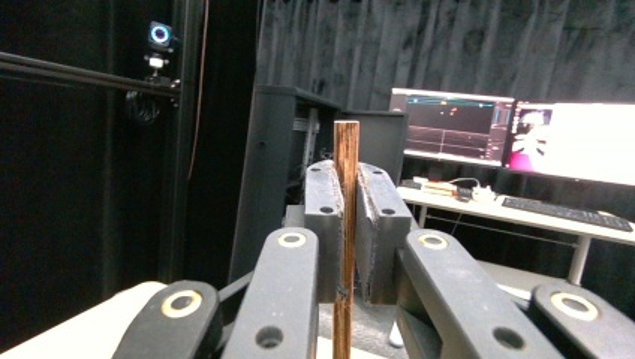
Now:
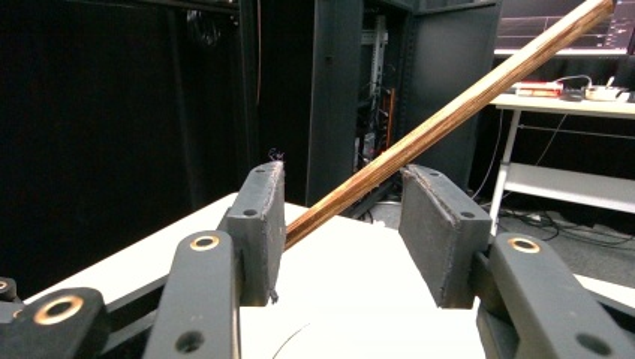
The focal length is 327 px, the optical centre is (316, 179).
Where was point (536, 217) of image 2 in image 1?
hidden
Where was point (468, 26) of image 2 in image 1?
[384, 129]
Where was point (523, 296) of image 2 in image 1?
on the gripper
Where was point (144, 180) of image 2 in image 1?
[48, 253]
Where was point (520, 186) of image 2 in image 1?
hidden
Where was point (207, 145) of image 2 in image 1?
[129, 217]
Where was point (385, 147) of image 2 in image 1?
hidden
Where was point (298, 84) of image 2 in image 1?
[231, 165]
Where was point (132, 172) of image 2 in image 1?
[34, 245]
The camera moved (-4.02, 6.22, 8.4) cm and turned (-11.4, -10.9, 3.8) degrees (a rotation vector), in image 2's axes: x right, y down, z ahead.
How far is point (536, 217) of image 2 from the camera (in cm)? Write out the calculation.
Same point in image 1: hidden, so can't triangulate
Depth ≈ 184.1 cm
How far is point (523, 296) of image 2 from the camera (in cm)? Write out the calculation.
Same point in image 1: it moves with the camera, so can't triangulate
Depth ≈ 5.4 cm
